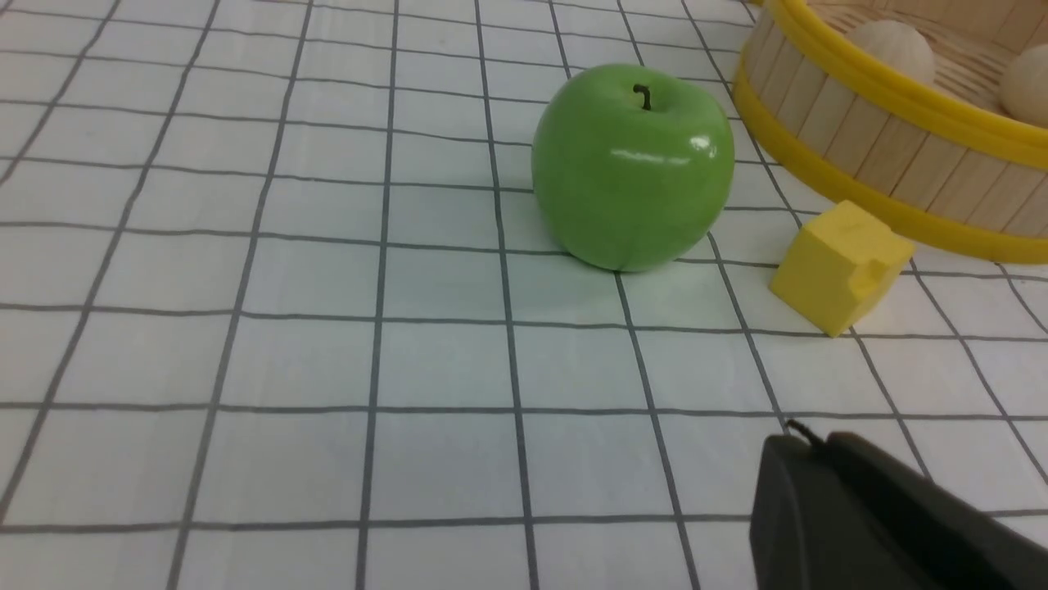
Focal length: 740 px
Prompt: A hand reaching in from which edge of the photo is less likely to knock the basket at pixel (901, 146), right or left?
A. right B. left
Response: B. left

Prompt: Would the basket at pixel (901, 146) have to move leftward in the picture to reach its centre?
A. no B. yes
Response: B. yes

